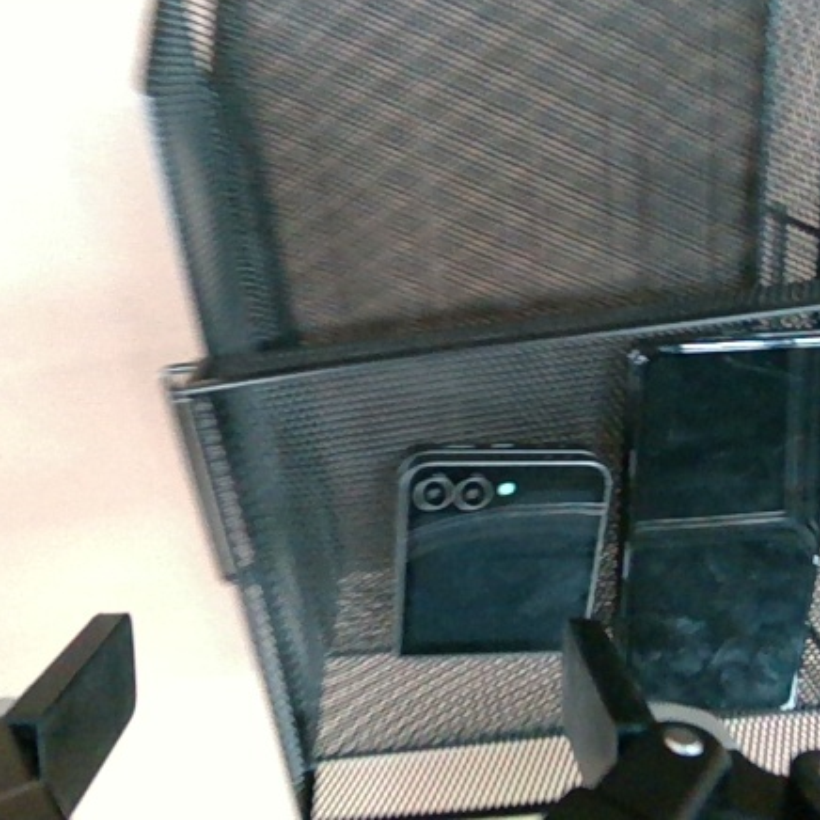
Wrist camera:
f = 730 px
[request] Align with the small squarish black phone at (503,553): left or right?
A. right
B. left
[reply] A
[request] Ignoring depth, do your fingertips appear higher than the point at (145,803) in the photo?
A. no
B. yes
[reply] B
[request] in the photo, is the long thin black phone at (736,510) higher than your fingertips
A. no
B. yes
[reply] B
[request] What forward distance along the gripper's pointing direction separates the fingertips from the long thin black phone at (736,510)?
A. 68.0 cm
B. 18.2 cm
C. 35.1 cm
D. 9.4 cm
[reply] D
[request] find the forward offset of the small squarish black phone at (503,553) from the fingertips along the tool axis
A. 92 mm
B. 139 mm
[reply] A
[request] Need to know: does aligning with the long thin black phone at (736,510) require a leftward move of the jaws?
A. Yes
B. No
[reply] B
